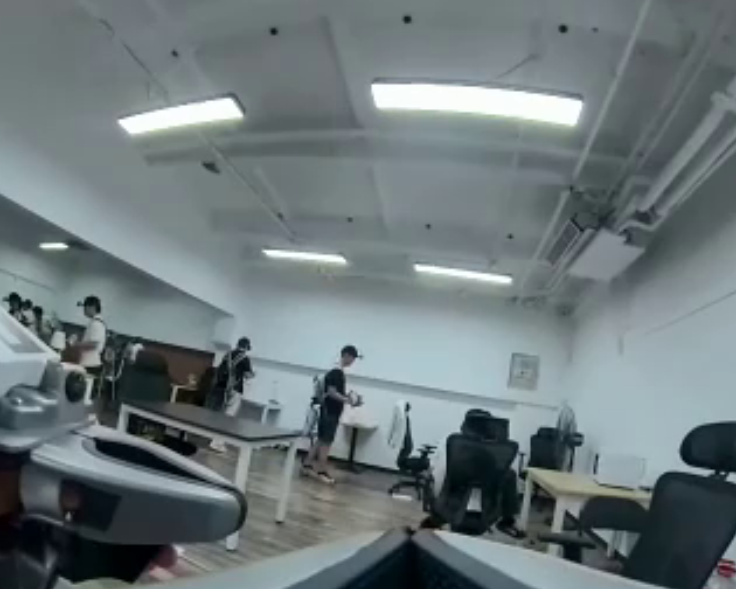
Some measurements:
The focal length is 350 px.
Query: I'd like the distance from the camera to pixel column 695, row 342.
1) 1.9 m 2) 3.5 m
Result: 1
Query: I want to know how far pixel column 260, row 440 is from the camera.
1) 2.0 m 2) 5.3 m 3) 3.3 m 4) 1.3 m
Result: 1
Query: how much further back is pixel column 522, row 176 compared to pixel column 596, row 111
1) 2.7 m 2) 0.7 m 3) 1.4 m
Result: 2
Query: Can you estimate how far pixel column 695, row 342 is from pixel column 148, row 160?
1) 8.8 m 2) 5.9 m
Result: 2
